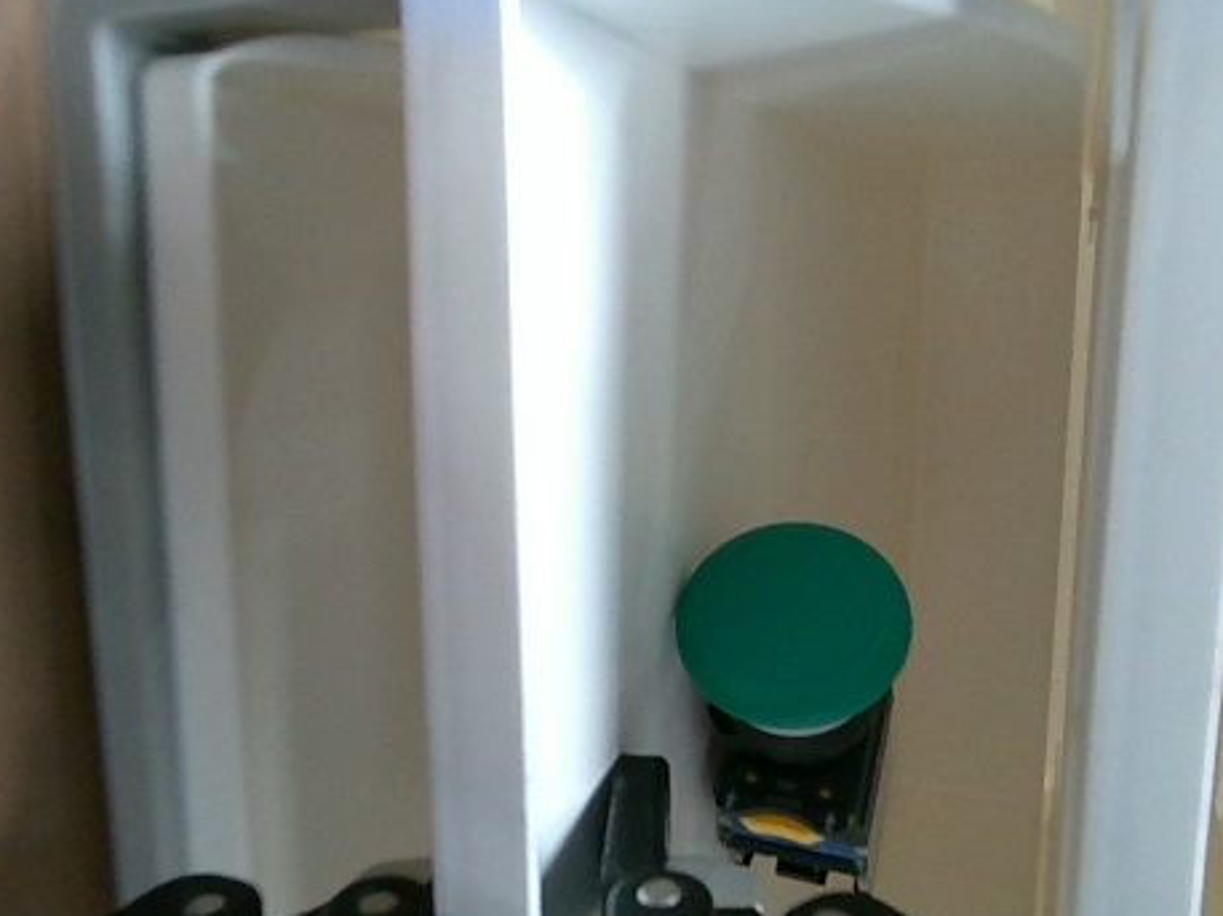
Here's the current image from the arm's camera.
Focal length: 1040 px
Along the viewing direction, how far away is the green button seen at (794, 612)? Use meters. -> 0.181 meters
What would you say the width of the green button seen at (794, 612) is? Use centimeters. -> 4.0 centimeters
